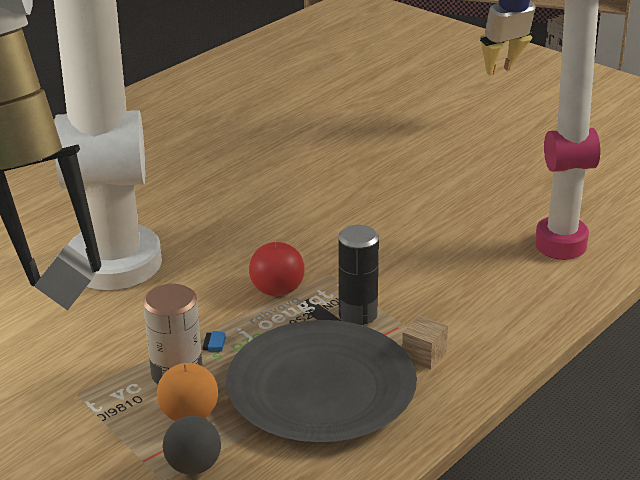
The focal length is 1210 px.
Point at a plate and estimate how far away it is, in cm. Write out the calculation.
Location: (321, 381)
Endpoints: (226, 381), (416, 381)
Span in the image = 416 - 226 = 190 px
Real span ≈ 23.6 cm
Distance from the camera = focal length · real span / span in the image = 1210 · 23.6 / 190 = 150.3 cm
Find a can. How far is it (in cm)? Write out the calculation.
Location: (171, 328)
Endpoints: (168, 284), (176, 364)
Span in the image = √((176 - 168)² + (364 - 284)²) = 80 px
Real span ≈ 10.0 cm
Distance from the camera = focal length · real span / span in the image = 1210 · 10.0 / 80 = 151.2 cm
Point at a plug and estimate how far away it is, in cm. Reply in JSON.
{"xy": [214, 341], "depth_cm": 159.7}
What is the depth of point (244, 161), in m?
2.022
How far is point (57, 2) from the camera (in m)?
1.554
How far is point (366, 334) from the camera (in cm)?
159.4
